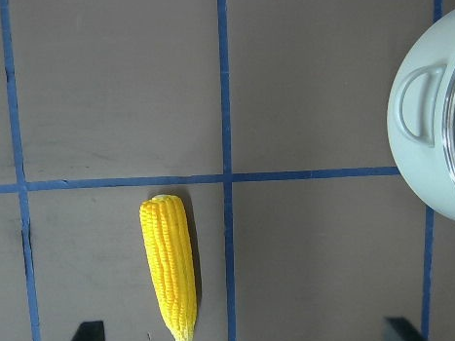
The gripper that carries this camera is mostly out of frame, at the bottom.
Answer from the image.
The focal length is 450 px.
Question: Figure out whether the corn at (164, 217) lies left or right of the hand.
Answer: Left for the corn at (164, 217).

Question: Figure out whether the pot at (451, 95) lies left or right of the hand.
Answer: Right for the pot at (451, 95).

Question: find the forward offset of the corn at (164, 217) from the fingertips along the approach axis
Round it.
Answer: That'd be 32 centimeters.

Question: Given the gripper's current pointing direction, how far ahead of the fingertips is the pot at (451, 95)? Round it.
Answer: Close to 24 centimeters.

